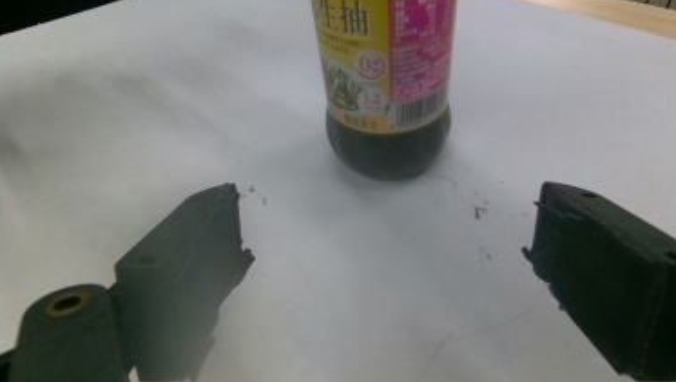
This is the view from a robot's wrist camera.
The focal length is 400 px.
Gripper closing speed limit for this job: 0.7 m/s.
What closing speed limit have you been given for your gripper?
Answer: My gripper's closing speed limit is 0.7 m/s.
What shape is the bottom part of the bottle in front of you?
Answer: It is round, like a cylinder with a curved lower edge.
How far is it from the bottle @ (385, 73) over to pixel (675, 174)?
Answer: 0.159 m.
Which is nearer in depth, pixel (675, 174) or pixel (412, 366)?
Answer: Pixel (412, 366).
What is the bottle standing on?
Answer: A white tabletop
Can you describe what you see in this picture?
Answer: A bottle of dark liquid with a yellow and pink label stands on a white surface, with two dark gripper fingers in the foreground.
